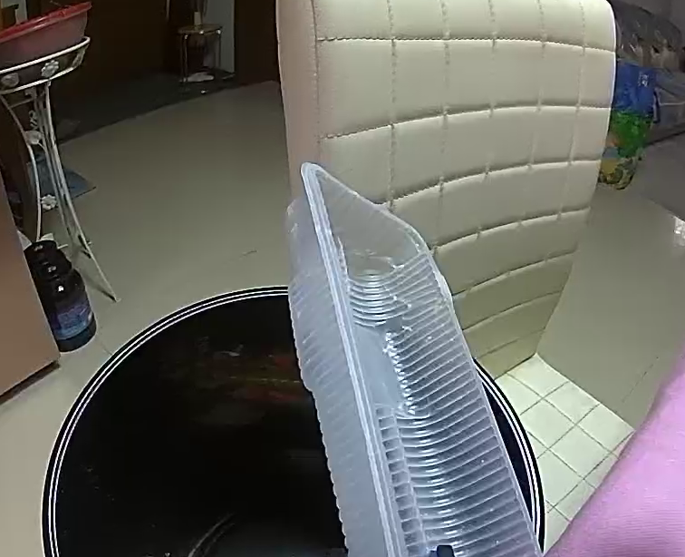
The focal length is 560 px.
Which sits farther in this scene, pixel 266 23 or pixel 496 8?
pixel 266 23

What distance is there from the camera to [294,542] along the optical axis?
1.251 ft

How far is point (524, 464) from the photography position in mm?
225

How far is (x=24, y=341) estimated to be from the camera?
122.9 centimetres

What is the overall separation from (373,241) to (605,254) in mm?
1983

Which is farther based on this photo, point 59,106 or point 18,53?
point 59,106

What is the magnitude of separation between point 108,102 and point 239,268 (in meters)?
2.21

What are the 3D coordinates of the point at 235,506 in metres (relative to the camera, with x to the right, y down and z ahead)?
(-0.080, 0.159, 0.369)

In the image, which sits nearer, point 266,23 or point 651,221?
point 651,221

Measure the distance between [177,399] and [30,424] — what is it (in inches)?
45.37

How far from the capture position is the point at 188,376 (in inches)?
11.39

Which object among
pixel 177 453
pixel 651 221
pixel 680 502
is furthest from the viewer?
pixel 651 221

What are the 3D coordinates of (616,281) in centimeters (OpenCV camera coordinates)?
(94.5, -2.7, 178.2)

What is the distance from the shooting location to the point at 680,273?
188.9 centimetres

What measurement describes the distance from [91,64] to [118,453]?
12.623 ft

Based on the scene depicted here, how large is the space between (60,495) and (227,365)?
117mm

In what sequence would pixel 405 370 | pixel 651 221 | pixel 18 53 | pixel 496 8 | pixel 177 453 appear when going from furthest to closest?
pixel 651 221
pixel 18 53
pixel 496 8
pixel 177 453
pixel 405 370

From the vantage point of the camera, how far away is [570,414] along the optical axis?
0.67 meters

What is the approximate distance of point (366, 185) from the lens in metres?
0.40

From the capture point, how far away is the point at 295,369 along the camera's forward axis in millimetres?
310

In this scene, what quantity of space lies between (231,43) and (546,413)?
3336 mm

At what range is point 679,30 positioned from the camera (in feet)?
14.27

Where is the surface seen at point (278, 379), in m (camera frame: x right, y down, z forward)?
(-0.037, 0.057, 0.313)
